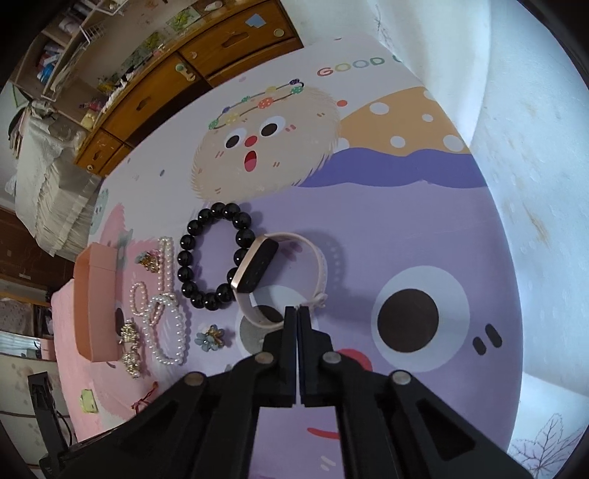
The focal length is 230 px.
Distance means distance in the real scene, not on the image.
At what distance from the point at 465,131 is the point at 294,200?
0.155 meters

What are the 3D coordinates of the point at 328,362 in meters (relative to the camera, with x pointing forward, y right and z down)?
(0.073, 0.012, 0.039)

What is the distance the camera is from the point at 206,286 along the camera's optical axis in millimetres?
185

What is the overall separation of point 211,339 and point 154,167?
0.901 feet

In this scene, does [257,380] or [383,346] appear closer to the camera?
[257,380]

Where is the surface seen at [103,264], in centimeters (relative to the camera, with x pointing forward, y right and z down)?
(24.3, -28.5, 1.6)

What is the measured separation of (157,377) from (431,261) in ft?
0.931

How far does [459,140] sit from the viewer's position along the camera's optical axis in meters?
0.129

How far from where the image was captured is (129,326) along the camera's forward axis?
0.218 metres

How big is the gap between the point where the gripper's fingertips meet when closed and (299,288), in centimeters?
2.8

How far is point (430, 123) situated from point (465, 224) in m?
0.092

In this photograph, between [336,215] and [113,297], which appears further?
[113,297]

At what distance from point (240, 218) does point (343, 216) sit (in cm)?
7.8

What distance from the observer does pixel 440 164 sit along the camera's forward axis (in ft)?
0.438

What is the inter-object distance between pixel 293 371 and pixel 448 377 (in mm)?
110

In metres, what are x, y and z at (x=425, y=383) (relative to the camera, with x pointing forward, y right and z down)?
(0.108, 0.083, 0.082)

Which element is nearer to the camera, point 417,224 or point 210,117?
point 417,224

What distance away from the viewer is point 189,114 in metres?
0.281

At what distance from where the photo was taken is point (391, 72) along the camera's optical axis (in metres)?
0.166

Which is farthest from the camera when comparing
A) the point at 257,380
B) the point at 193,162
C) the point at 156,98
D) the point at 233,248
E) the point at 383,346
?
the point at 156,98

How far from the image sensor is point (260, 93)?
22.5cm

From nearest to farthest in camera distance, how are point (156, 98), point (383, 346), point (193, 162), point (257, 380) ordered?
1. point (257, 380)
2. point (383, 346)
3. point (193, 162)
4. point (156, 98)

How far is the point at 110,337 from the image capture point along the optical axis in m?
0.228

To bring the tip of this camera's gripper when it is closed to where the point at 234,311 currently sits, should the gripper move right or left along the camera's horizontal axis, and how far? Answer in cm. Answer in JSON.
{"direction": "left", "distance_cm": 4.9}

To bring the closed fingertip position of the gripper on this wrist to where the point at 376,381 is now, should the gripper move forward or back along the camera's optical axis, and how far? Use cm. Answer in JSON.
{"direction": "back", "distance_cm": 6.4}

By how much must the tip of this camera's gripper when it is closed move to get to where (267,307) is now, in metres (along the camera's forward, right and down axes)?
(0.031, -0.022, 0.002)

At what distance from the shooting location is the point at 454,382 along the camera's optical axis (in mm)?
100
